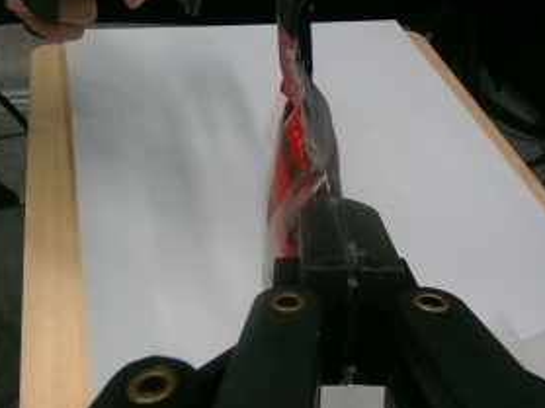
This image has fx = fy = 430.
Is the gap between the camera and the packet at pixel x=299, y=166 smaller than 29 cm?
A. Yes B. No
A
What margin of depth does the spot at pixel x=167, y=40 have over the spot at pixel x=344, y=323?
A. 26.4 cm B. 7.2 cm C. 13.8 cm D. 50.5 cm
D
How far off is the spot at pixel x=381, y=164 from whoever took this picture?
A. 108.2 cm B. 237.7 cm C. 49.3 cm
C
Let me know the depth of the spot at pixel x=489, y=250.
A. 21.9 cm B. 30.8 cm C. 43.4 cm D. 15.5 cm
C
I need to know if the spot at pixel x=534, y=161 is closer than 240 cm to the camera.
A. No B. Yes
B
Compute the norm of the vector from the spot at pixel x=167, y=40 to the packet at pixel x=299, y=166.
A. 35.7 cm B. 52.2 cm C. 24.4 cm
B
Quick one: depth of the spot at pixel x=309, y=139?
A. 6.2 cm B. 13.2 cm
B
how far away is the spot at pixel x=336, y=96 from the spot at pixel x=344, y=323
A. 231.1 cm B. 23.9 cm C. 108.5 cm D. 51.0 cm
D
